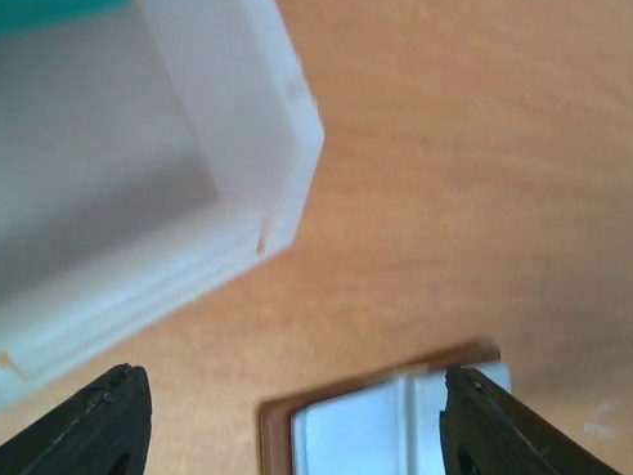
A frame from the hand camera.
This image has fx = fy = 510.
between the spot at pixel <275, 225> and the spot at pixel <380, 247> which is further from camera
spot at pixel <380, 247>
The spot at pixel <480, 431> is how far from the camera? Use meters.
0.084
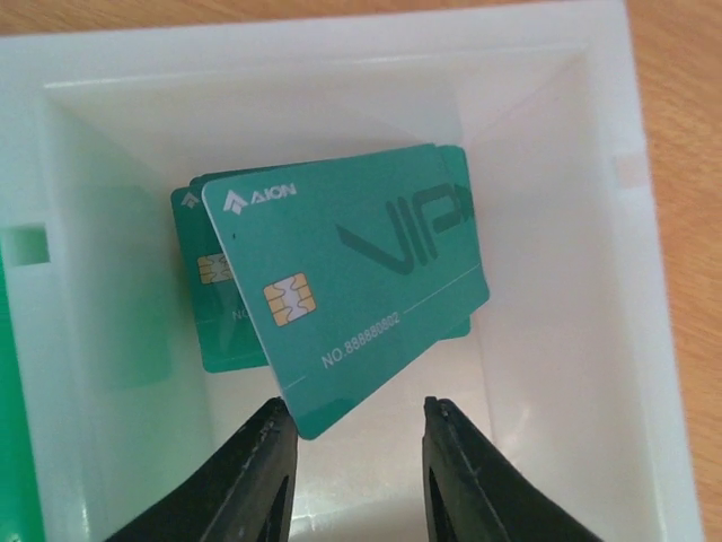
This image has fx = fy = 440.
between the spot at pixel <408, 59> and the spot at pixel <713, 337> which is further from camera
spot at pixel <713, 337>
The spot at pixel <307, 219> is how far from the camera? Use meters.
0.098
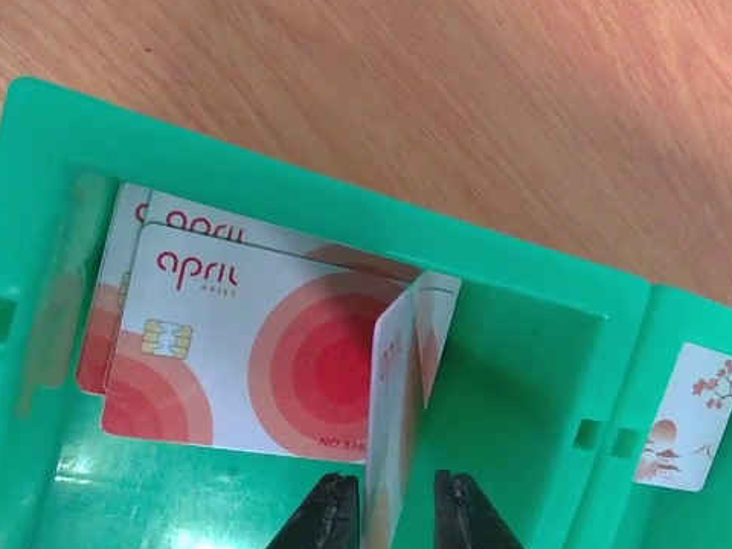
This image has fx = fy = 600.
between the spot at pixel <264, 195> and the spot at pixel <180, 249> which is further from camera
spot at pixel <180, 249>
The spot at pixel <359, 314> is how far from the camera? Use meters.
0.164
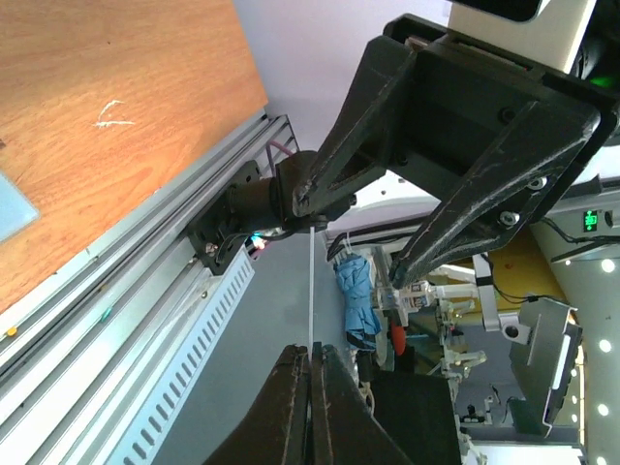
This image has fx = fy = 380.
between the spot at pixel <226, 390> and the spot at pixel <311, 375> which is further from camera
spot at pixel <226, 390>
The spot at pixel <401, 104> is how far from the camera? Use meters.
0.166
